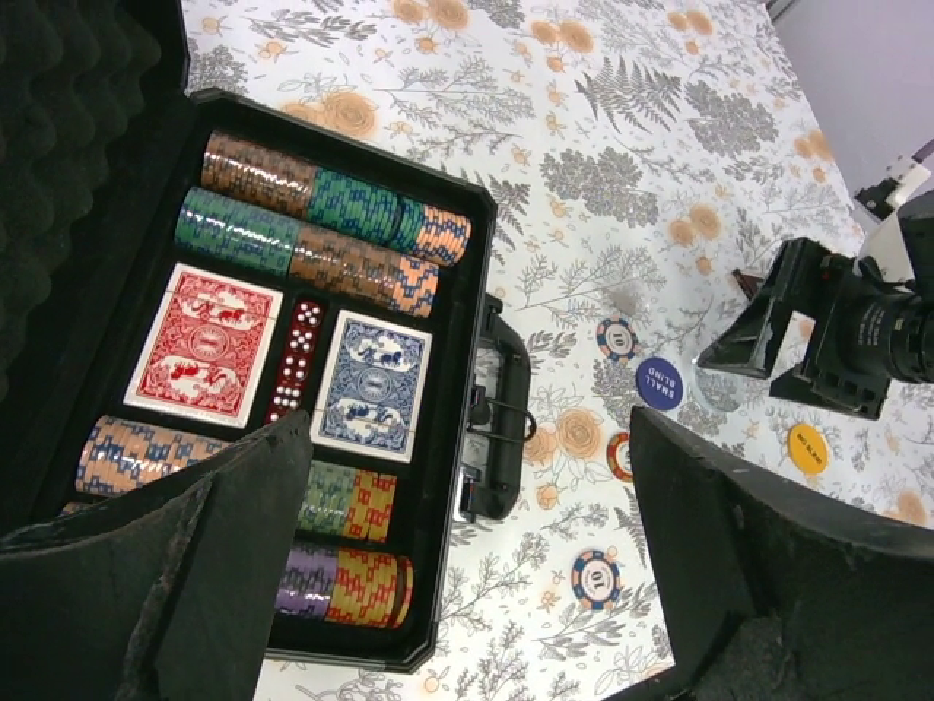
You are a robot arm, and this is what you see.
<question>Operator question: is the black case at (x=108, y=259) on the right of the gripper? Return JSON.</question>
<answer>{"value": false}</answer>
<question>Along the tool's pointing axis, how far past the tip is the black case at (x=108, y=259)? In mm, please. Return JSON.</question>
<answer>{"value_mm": 153}</answer>
